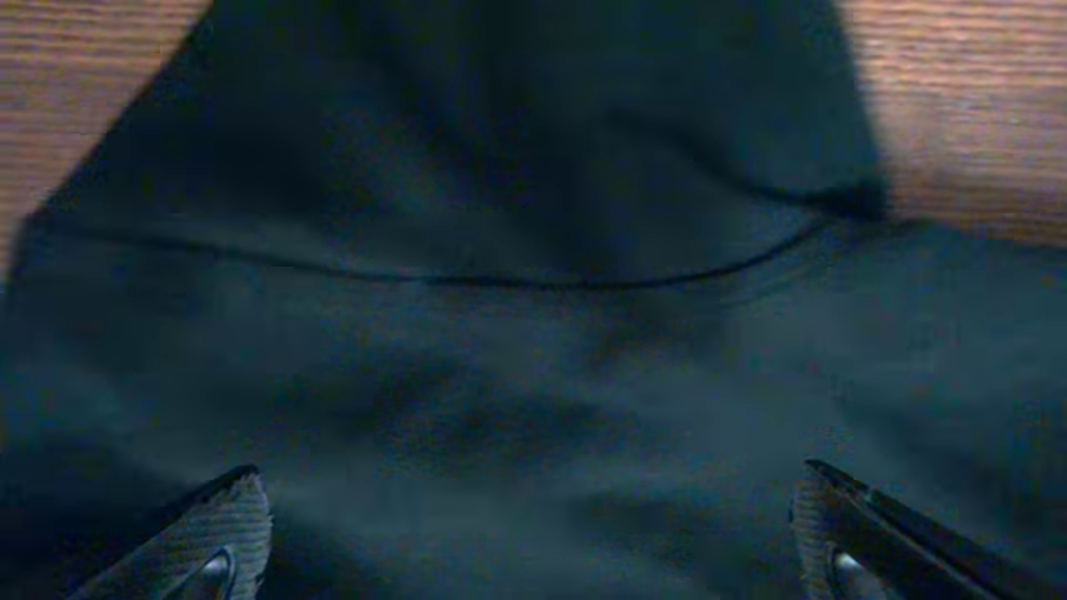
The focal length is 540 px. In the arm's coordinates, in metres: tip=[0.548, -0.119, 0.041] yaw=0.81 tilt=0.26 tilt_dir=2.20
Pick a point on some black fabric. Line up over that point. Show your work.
Black fabric: at (457, 264)
Where the gripper would land: (522, 390)
Gap right in the image: about -0.016 m
Gap up in the image: about 0.034 m
Image right, in the arm's axes = (cos(yaw), sin(yaw)) = (cos(0.81), sin(0.81)) = (0.689, 0.724)
Image up, in the arm's axes = (-sin(yaw), cos(yaw)) = (-0.724, 0.689)
Move = gap right * image right + gap up * image up = -0.016 * (0.689, 0.724) + 0.034 * (-0.724, 0.689) = (-0.036, 0.012) m
New position = tip + move = (0.548, -0.119) + (-0.036, 0.012) = (0.512, -0.107) m
Length of the move = sqrt((-0.036)^2 + 0.012^2) = 0.038 m
Already lined up (within 0.02 m)? 0.038 >= 0.02, so no
